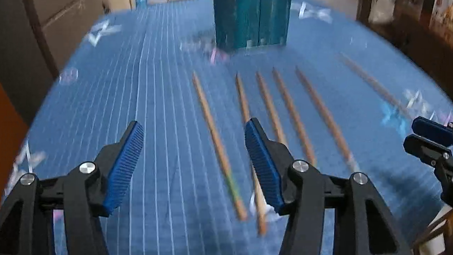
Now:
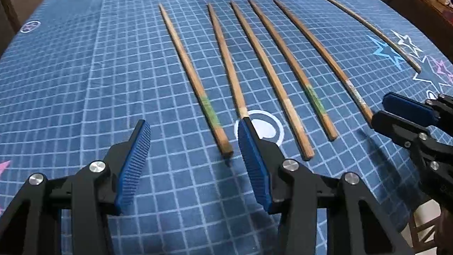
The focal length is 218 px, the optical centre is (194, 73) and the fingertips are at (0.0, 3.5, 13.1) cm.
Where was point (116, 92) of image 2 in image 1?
[157, 166]
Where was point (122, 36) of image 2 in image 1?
[160, 106]
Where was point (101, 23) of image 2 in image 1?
[139, 88]
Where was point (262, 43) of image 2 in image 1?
[282, 125]
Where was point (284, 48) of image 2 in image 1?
[300, 130]
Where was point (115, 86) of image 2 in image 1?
[156, 159]
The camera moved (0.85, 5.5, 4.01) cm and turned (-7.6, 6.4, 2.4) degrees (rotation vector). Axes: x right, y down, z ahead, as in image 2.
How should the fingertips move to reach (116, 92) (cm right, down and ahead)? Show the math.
In image 1: (157, 166)
Lens distortion: too large to triangulate
Depth ≈ 18.0 cm
Right of the camera ≈ -6.8 cm
Down from the camera ≈ 1.7 cm
Offset = (right, down, depth) - fingertips = (-6.8, 1.7, 18.0) - (0.0, 3.5, 13.1) = (-6.8, -1.8, 4.9) cm
Between the fingers? no
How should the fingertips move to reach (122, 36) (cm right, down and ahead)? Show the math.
In image 1: (160, 106)
Lens distortion: too large to triangulate
Depth ≈ 24.6 cm
Right of the camera ≈ -8.6 cm
Down from the camera ≈ -4.3 cm
Offset = (right, down, depth) - fingertips = (-8.6, -4.3, 24.6) - (0.0, 3.5, 13.1) = (-8.6, -7.8, 11.5) cm
Between the fingers? no
